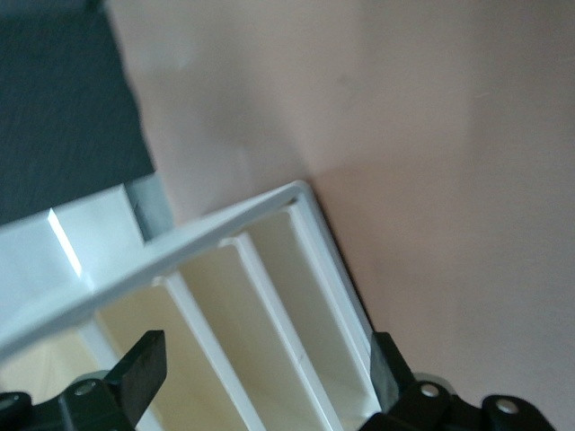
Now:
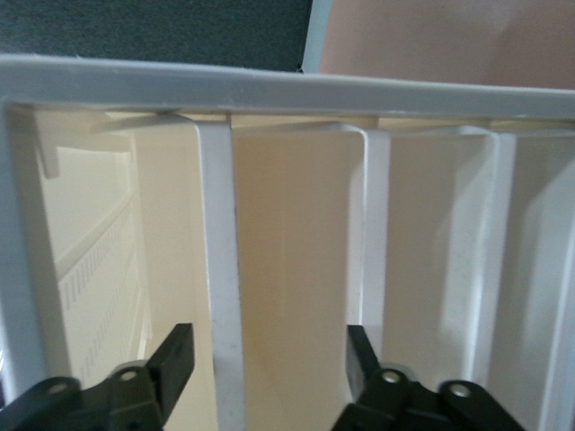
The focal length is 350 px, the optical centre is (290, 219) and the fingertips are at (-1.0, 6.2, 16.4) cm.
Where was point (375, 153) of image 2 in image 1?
[177, 287]
